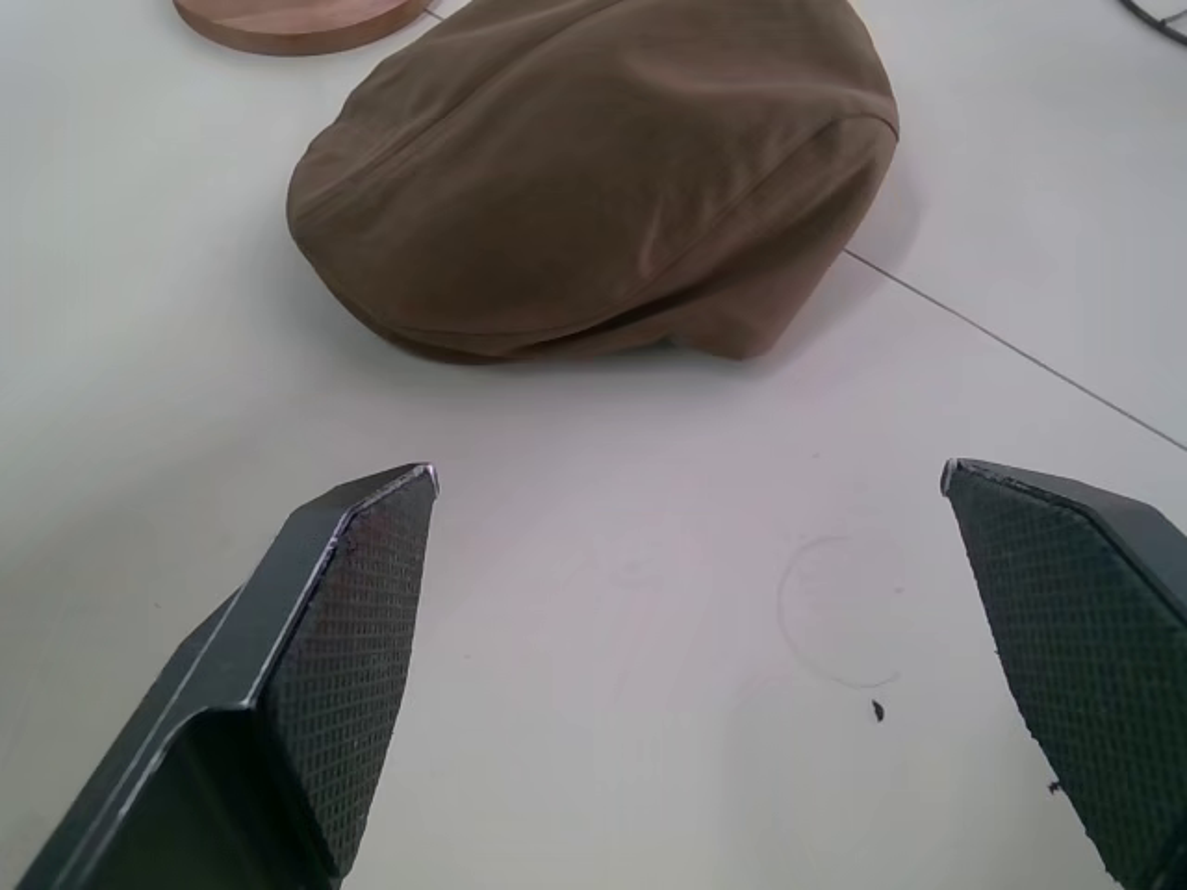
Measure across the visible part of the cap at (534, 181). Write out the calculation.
Physical span ≈ 22.4 cm
Opposite edges: (290, 181), (881, 181)
Apparent span = 881 − 290 = 591 px
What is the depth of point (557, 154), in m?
0.237
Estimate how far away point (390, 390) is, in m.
0.273
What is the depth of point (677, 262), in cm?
24.5
